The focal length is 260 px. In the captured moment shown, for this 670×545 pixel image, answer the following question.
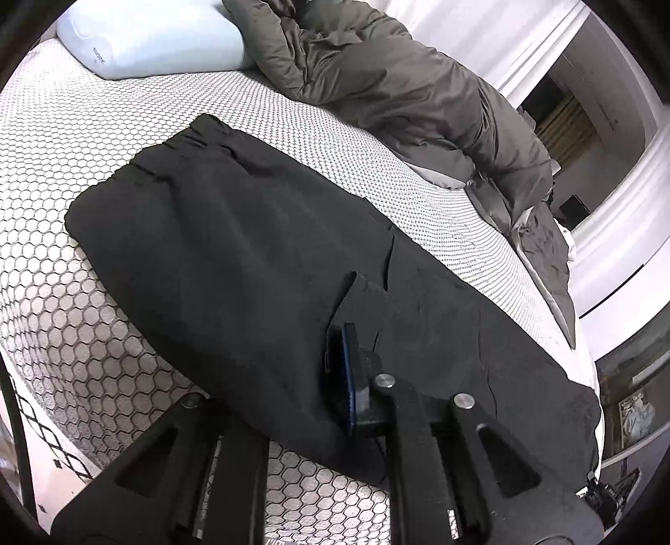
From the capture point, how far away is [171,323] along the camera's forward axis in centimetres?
10.5

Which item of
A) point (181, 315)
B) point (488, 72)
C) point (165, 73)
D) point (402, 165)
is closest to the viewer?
point (181, 315)

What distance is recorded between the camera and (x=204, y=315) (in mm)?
115

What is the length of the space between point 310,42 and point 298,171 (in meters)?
0.495

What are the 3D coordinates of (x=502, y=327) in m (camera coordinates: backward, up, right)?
(-0.282, -0.084, 0.231)

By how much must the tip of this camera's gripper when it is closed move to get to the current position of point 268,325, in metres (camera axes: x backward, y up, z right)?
(-0.002, 0.002, -0.031)

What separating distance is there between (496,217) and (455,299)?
57.7cm

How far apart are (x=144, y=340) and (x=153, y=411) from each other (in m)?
0.037

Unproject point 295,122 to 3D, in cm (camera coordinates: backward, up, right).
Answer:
(-39.4, 24.1, -5.6)

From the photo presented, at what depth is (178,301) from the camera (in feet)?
0.365

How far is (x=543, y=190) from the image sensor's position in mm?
671

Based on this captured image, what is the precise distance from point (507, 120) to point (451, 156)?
0.358 metres

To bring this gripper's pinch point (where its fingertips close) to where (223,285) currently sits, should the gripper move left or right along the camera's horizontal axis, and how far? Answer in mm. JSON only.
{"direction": "left", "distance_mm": 55}

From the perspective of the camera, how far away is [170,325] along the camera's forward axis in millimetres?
104

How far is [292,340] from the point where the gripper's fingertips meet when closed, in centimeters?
2.1

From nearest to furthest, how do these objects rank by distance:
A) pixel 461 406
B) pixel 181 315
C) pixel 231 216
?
pixel 461 406
pixel 181 315
pixel 231 216

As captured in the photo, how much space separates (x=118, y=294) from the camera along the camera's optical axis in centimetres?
10.0

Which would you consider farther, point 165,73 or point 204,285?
point 165,73

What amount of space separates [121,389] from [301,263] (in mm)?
135

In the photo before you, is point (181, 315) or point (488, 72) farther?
point (488, 72)

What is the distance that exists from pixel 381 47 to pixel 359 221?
0.519 metres

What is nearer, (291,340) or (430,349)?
(291,340)

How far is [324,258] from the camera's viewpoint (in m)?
0.190

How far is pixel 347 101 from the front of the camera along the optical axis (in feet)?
1.684

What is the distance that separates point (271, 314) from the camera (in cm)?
13.8

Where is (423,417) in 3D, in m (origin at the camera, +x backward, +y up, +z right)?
(-0.063, -0.045, 0.028)

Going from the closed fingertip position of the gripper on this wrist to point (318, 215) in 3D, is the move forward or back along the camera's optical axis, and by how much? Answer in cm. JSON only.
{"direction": "forward", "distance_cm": 8.3}
